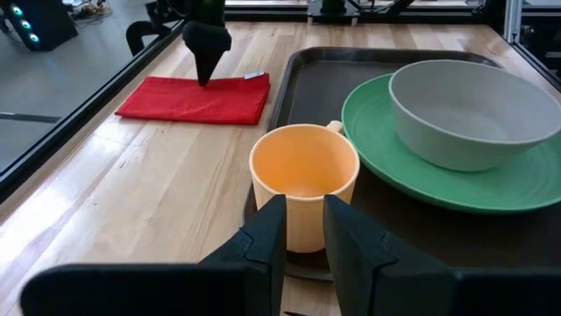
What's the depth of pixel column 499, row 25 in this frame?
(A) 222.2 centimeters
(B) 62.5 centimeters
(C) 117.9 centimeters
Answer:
(B)
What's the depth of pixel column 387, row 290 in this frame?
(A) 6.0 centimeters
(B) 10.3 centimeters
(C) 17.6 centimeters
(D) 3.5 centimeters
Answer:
(A)
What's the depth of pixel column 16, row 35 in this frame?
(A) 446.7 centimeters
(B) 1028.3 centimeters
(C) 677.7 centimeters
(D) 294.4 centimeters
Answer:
(D)
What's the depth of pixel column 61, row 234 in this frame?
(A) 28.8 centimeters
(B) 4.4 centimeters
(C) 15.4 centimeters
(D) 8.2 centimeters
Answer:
(A)
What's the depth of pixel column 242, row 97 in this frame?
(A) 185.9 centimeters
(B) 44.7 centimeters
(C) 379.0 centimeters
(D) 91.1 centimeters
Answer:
(B)
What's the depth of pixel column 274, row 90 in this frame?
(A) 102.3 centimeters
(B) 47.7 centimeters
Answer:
(B)
